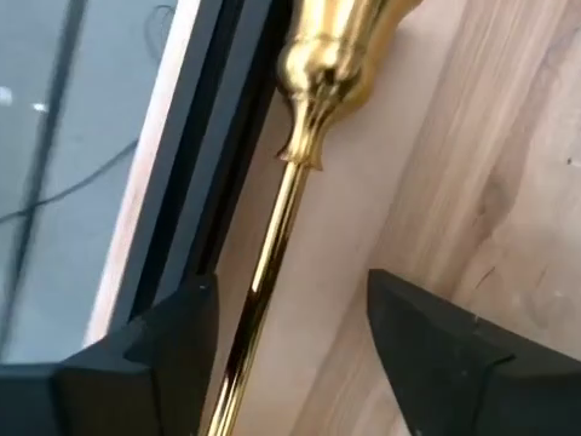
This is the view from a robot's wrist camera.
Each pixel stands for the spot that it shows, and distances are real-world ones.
1. How far are pixel 533,42 and pixel 295,365 from each other?
roughly 3.7 inches
2. Straight-line distance, pixel 449,307 to pixel 426,201?
They're about 1.0 inches apart.
3. Depth of pixel 251,22 from the viewer?
It's 3.3 inches away.
4. How far is pixel 426,201 from me, looking through this camera?
Close to 3.7 inches.
5. Give me the depth of pixel 449,307.
I'd estimate 3.3 inches.
6. Which is nearer to us in this shot, pixel 533,42 or pixel 295,365?
Going with pixel 533,42.
7. I'd like the distance from the camera to pixel 259,68.
That's 3.4 inches.
8. Depth of pixel 518,181 from the viewer?
Pixel 518,181 sits about 3.5 inches away.
